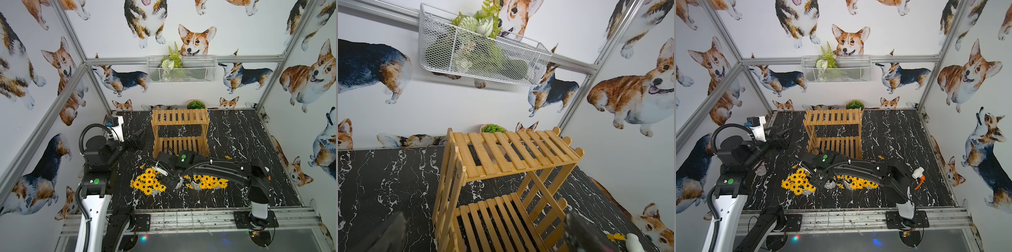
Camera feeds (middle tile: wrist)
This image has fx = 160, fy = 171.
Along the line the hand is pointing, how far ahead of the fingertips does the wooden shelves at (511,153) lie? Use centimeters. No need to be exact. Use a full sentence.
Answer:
Measured along the approach axis, the fingertips are short of the wooden shelves at (511,153) by 19 cm.
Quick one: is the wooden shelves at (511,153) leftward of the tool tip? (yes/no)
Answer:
no
